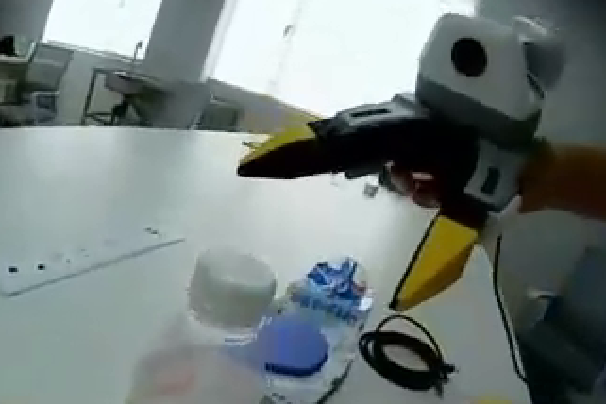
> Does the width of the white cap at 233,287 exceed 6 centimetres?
nope
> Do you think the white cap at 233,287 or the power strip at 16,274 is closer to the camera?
the white cap
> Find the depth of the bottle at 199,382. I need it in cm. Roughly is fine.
about 15 centimetres
